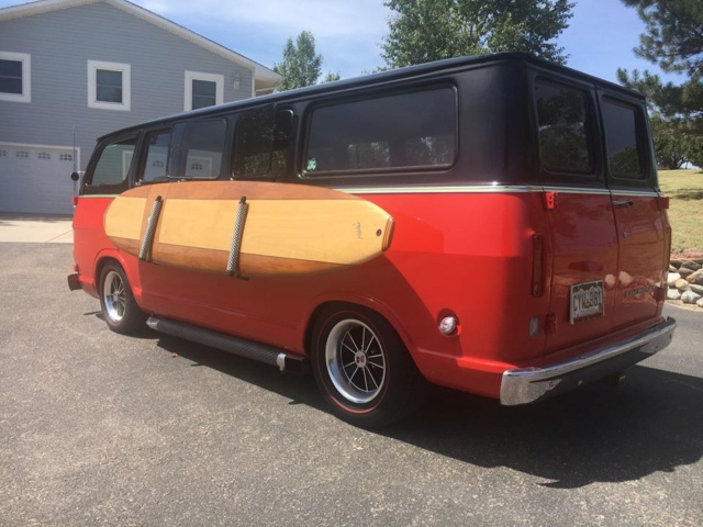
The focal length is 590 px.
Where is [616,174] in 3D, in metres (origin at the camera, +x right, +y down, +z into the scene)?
(1.71, -0.58, 3.81)

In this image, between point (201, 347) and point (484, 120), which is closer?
point (484, 120)

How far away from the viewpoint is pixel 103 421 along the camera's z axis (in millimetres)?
3809

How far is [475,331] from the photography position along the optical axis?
3.09m

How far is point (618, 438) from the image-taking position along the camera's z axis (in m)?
3.62

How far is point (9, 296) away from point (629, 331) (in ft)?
23.8

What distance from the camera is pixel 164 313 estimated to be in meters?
5.29

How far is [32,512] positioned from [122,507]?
0.40 meters

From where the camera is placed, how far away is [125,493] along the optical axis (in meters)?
2.94

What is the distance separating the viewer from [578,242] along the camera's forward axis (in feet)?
10.7

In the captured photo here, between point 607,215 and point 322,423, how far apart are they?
220 cm

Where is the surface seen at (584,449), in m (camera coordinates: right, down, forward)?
(1.36, 1.09, 3.47)

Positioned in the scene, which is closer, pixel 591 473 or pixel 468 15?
pixel 591 473

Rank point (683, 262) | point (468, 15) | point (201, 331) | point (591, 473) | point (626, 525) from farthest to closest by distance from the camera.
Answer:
1. point (468, 15)
2. point (683, 262)
3. point (201, 331)
4. point (591, 473)
5. point (626, 525)

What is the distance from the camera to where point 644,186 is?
4059 millimetres

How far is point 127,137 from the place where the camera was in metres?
5.86

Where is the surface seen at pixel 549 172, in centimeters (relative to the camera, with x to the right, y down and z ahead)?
(108, -49, 322)

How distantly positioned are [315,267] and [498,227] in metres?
1.25

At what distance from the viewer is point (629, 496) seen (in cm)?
293

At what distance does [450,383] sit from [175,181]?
9.91ft

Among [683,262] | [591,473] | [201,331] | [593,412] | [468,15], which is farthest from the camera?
[468,15]

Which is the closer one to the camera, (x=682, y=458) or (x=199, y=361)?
(x=682, y=458)

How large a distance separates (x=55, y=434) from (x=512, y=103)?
10.7ft
